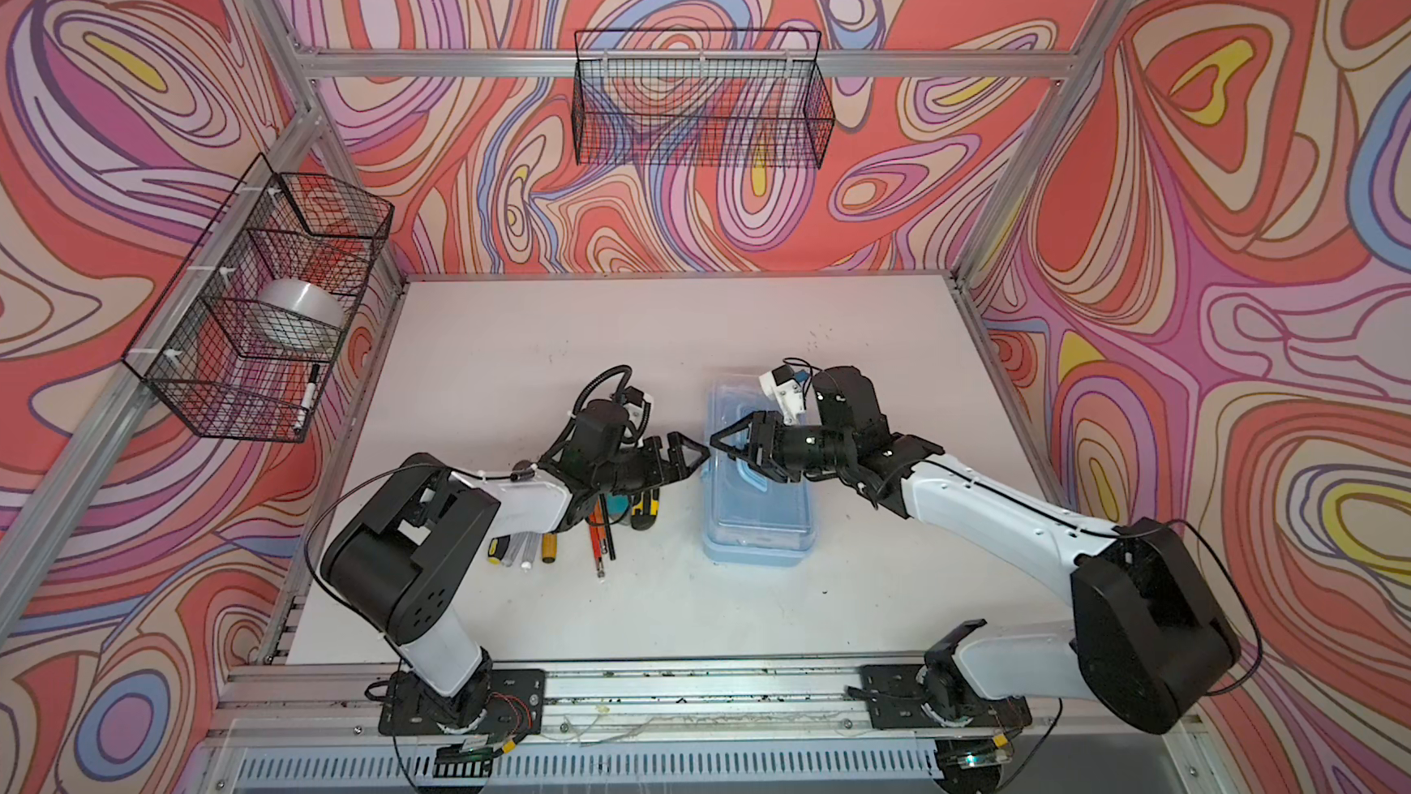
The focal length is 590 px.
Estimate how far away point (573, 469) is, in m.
0.745
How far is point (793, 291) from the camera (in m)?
1.217
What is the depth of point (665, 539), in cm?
88.9
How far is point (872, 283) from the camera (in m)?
1.270
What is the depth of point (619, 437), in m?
0.754
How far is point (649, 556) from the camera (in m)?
0.871
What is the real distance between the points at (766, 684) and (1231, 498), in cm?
59.3
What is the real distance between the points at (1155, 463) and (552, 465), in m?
0.795
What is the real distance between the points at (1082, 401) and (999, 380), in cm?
19.2
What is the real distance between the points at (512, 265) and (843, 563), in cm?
84.4
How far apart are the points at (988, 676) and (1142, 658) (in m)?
0.230
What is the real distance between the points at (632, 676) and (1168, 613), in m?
0.582
